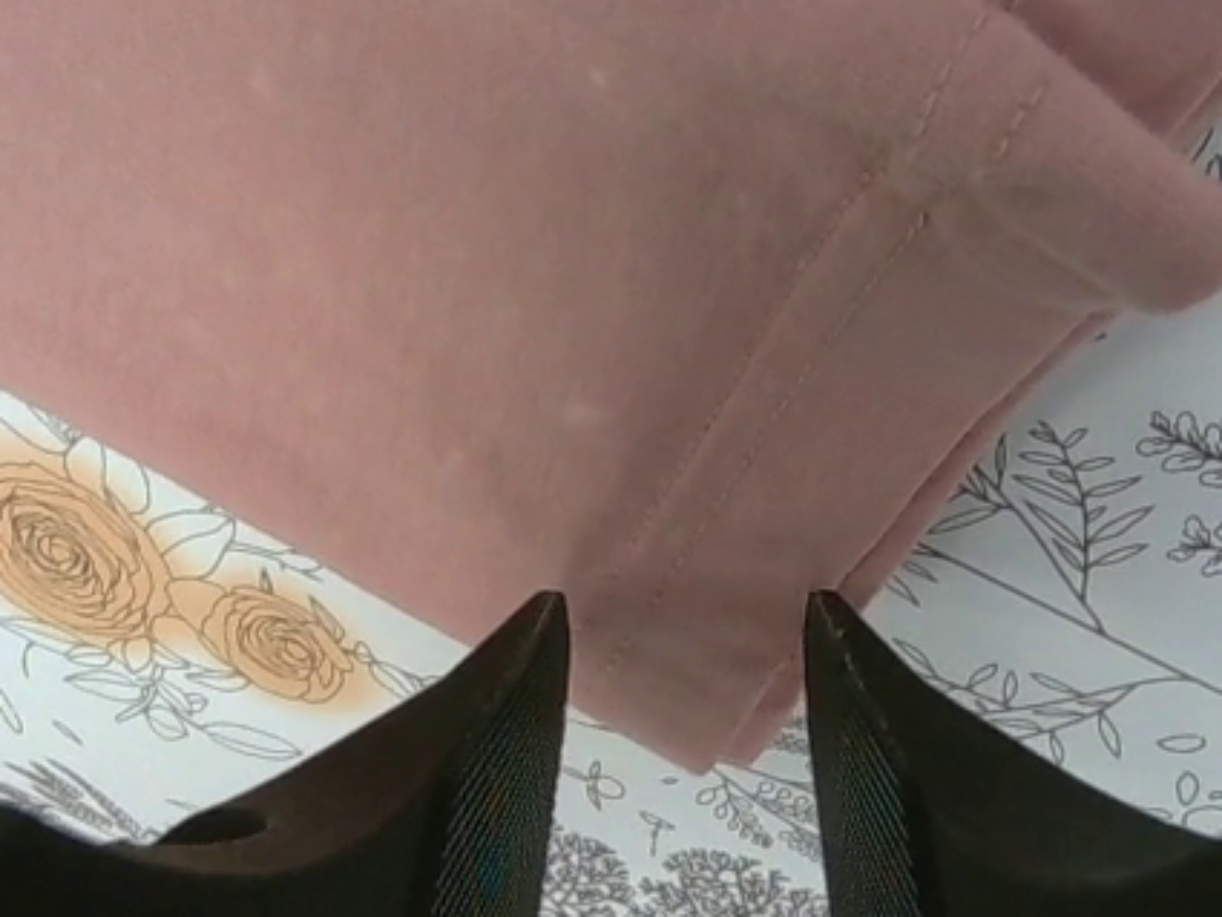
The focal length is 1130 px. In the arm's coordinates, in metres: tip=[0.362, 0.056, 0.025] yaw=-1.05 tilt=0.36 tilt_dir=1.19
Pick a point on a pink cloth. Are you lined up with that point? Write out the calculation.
Pink cloth: at (567, 176)
Going straight down, the gripper lands at: (688, 601)
Gap right in the picture ≈ -0.015 m
Gap up in the picture ≈ 0.056 m
Picture right, in the arm's axes = (cos(yaw), sin(yaw)) = (cos(-1.05), sin(-1.05)) = (0.498, -0.867)
Picture up, in the arm's axes = (-sin(yaw), cos(yaw)) = (0.867, 0.498)
Move = gap right × picture right + gap up × picture up = -0.015 × (0.498, -0.867) + 0.056 × (0.867, 0.498) = (0.041, 0.041) m
Goal = tip + move = (0.362, 0.056) + (0.041, 0.041) = (0.403, 0.097) m
Distance to move = √(0.041² + 0.041²) = 0.058 m
Lined up (within 0.02 m)? 0.058 ≥ 0.02, so no
